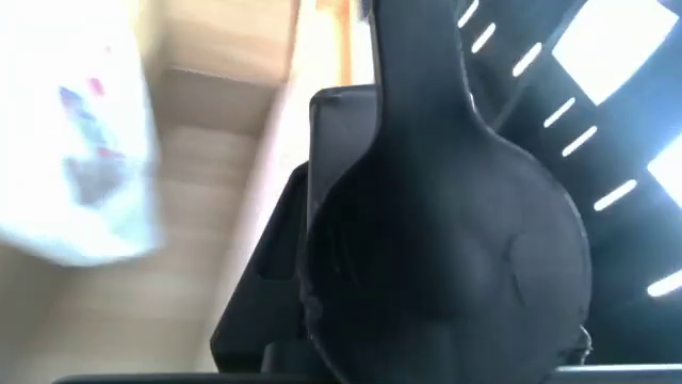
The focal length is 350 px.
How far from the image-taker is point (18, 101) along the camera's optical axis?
0.944 ft

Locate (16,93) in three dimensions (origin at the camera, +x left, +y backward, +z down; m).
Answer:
(0.263, -0.284, -0.078)

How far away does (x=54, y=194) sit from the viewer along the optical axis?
14.02 inches

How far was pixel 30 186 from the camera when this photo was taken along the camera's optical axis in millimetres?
340

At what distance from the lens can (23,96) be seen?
0.290m

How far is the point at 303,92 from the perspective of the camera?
711 mm

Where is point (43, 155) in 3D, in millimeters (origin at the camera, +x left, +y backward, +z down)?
(278, -325, -32)

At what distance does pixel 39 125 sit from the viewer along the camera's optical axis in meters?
0.310

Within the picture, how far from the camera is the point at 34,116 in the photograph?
0.303 metres

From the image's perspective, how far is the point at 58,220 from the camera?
0.377m

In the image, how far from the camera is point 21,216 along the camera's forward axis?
357mm
